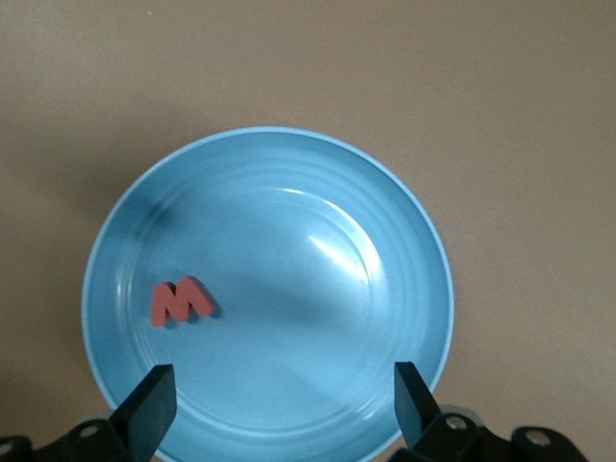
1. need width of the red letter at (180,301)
2.1 centimetres
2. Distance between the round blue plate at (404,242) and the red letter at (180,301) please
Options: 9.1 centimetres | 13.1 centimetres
13.1 centimetres
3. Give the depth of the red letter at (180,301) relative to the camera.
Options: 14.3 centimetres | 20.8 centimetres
20.8 centimetres
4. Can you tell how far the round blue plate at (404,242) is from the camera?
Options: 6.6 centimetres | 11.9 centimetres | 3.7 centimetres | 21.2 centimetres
21.2 centimetres
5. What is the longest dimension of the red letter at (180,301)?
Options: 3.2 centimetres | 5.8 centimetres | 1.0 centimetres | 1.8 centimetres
3.2 centimetres
